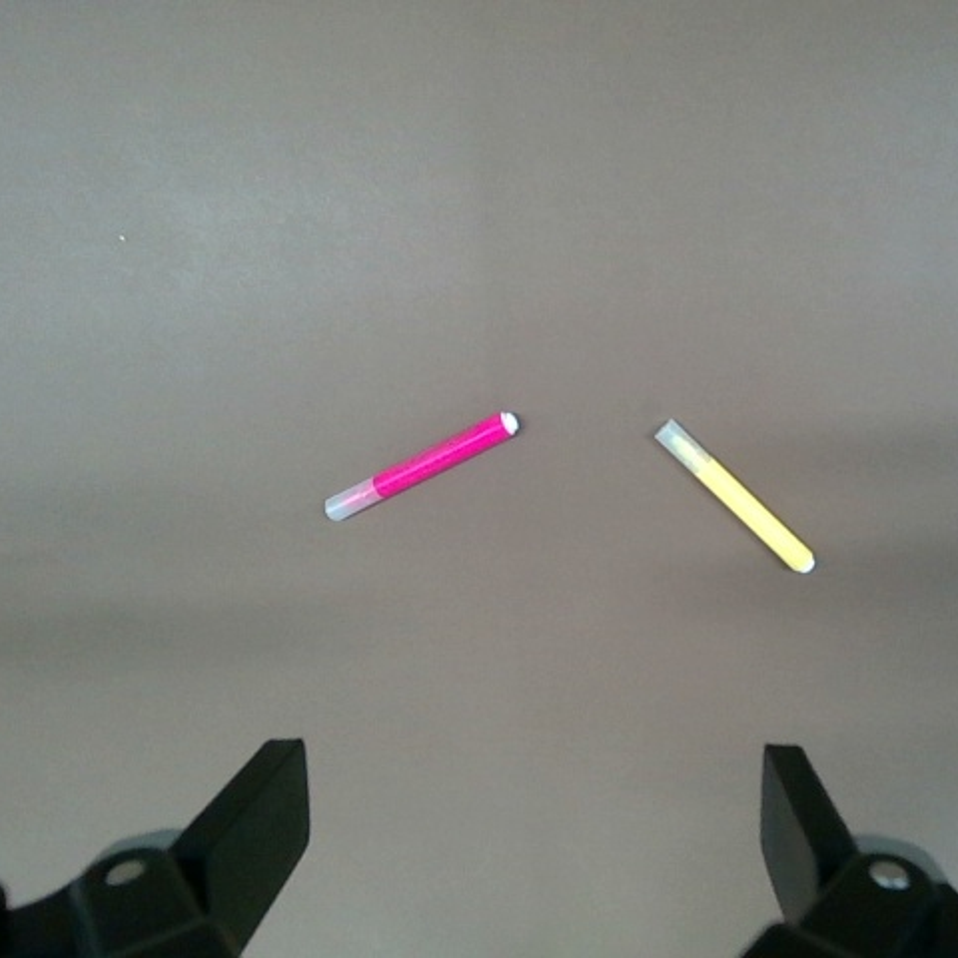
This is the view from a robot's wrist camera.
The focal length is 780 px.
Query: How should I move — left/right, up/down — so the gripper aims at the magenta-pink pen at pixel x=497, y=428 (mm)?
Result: left by 46 millimetres, up by 56 millimetres
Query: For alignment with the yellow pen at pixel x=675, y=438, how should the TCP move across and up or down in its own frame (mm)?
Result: right by 65 millimetres, up by 50 millimetres
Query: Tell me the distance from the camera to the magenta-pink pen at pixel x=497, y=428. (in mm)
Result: 481 millimetres
